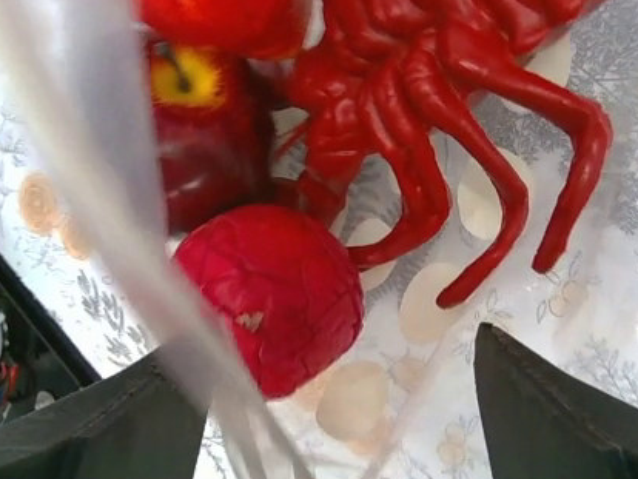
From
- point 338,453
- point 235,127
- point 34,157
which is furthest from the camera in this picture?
point 34,157

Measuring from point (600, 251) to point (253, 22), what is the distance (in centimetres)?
15.1

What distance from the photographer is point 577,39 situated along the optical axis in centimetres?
22.1

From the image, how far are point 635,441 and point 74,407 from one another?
0.267ft

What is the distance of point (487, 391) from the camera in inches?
5.24

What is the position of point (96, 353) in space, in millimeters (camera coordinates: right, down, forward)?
(-139, 71, 381)

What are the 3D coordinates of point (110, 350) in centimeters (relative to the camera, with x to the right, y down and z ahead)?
(-12.7, 6.8, 37.4)

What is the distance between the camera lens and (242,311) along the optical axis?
175 mm

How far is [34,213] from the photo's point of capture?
397 mm

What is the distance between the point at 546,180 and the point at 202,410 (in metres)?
0.161

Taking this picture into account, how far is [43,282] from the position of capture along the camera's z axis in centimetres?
40.1

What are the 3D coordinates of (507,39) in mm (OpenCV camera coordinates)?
(47, -50, 151)

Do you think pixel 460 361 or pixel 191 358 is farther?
pixel 460 361

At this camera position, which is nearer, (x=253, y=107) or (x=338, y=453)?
(x=253, y=107)

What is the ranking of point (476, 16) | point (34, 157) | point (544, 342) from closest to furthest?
point (476, 16), point (544, 342), point (34, 157)

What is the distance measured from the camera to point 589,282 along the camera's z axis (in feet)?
0.744

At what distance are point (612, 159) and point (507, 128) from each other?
0.135 ft

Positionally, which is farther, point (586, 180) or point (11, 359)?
point (11, 359)

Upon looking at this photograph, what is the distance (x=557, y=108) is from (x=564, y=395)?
0.253 feet

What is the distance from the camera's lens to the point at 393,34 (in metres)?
0.171

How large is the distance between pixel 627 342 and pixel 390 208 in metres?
0.110

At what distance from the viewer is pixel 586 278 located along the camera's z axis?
8.95 inches

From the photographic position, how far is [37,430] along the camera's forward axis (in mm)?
84
